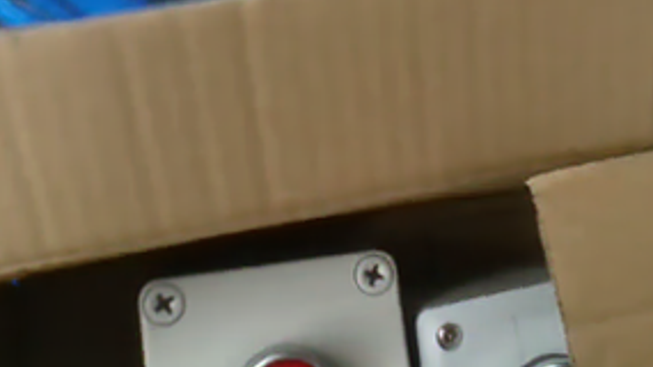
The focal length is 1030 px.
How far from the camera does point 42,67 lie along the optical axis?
0.216 metres

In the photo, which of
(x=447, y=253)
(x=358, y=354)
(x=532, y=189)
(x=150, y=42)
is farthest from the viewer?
(x=447, y=253)

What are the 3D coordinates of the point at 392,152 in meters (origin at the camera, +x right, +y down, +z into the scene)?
(0.015, -0.007, 0.238)

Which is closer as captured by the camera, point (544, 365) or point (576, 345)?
point (576, 345)

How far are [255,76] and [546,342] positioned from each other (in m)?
0.133

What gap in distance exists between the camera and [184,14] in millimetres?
215

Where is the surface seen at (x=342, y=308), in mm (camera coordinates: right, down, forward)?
(5, 35, 296)

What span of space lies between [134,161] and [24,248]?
0.106 feet

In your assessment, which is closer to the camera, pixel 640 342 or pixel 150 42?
pixel 150 42

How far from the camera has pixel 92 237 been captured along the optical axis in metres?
0.236

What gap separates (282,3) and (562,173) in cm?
7.6

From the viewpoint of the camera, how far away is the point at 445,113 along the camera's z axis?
0.236m

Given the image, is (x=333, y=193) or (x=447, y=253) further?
(x=447, y=253)

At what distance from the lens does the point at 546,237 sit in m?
0.236

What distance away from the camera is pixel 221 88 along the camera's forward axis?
22.4 cm

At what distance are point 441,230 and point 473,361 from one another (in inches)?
3.28

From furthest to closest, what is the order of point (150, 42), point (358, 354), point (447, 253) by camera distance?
point (447, 253) > point (358, 354) > point (150, 42)

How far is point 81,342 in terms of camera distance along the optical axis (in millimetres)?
372

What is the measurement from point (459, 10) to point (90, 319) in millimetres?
205

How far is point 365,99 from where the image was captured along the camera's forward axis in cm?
23.1

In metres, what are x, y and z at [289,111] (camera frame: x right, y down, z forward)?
(-0.008, -0.016, 0.229)

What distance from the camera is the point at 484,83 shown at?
0.769 feet
